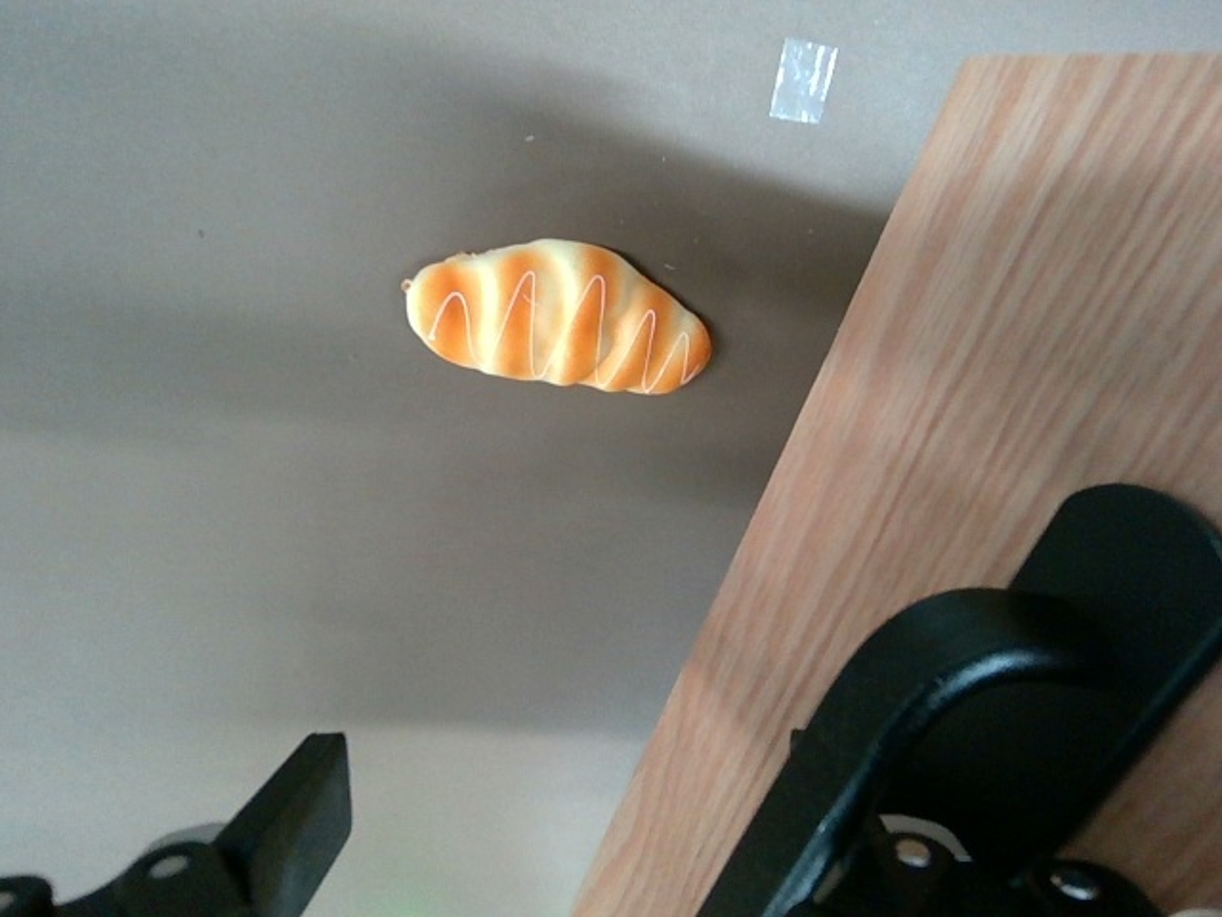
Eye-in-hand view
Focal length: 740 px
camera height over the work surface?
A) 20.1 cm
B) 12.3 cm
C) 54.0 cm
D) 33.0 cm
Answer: D)
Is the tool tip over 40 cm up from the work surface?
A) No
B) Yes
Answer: A)
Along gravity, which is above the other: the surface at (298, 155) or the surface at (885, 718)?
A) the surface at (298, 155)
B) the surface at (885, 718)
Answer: B)
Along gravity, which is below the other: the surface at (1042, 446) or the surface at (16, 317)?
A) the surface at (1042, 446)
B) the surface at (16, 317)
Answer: B)
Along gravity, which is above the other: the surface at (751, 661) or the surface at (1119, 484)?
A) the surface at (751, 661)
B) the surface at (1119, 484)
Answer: B)
